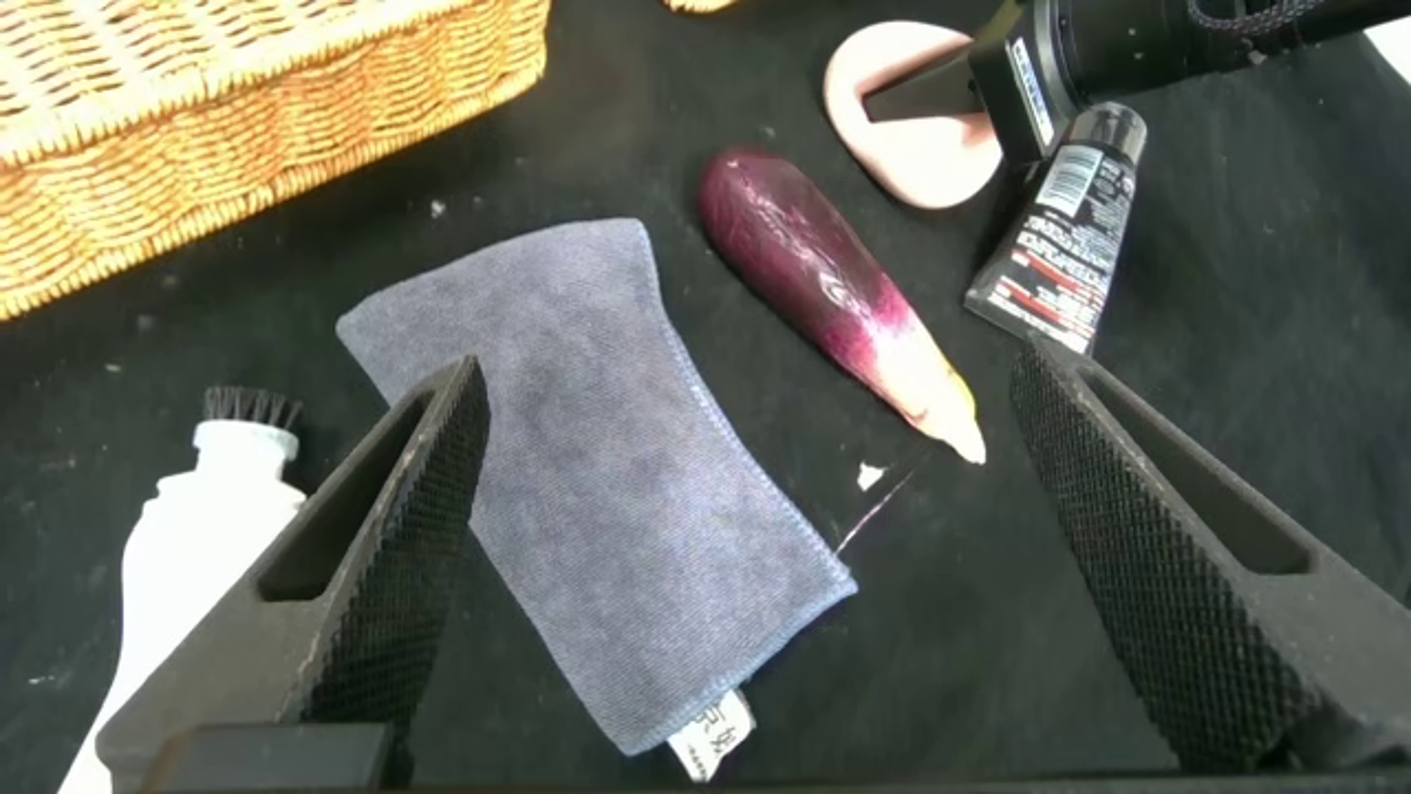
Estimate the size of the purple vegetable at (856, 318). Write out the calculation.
Real size ≈ 17.2 cm
Endpoints: (715, 161), (982, 458)
Size in pixels = √((982 - 715)² + (458 - 161)²) = 399 px
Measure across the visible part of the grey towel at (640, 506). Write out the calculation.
Real size ≈ 16.6 cm
Endpoints: (473, 255), (750, 672)
Size in pixels = √((750 - 473)² + (672 - 255)²) = 501 px
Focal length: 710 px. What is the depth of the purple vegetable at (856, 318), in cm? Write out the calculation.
Distance = focal length · real size / size in pixels = 710 · 17.2 / 399 = 30.6 cm
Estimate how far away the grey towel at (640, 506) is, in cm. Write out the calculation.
Distance = focal length · real size / size in pixels = 710 · 16.6 / 501 = 23.5 cm
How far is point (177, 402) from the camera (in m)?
0.226
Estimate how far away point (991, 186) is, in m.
0.378
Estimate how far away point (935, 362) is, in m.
0.296
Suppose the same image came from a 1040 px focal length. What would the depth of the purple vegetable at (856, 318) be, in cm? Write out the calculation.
Distance = focal length · real size / size in pixels = 1040 · 17.2 / 399 = 44.8 cm
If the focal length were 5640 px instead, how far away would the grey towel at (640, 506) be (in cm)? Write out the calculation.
Distance = focal length · real size / size in pixels = 5640 · 16.6 / 501 = 186.9 cm
